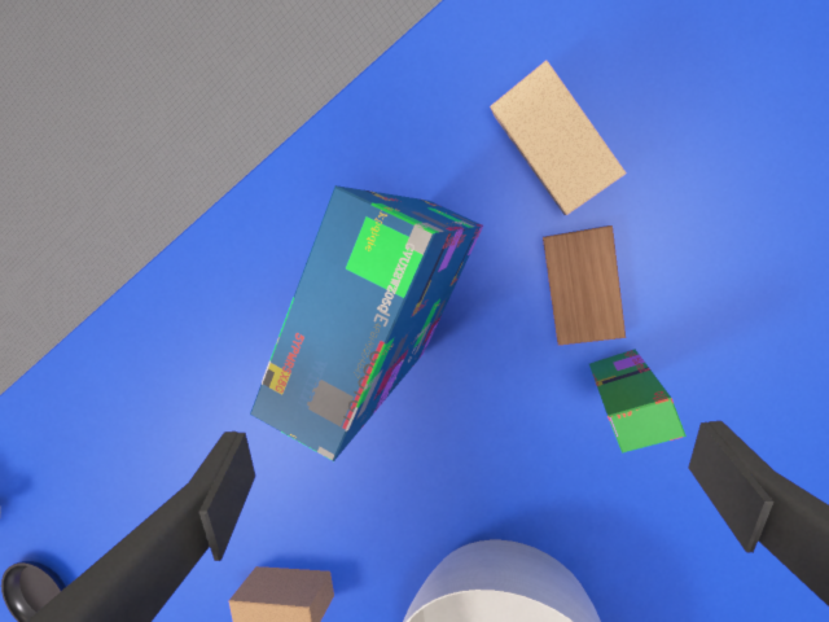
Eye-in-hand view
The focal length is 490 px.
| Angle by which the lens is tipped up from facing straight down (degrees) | 18 degrees |
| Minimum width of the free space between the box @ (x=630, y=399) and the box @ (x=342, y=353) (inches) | 4 in |
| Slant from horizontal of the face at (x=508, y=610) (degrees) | 0 degrees |
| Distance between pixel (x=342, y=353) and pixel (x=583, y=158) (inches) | 7 in |
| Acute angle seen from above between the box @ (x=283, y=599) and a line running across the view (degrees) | 7 degrees |
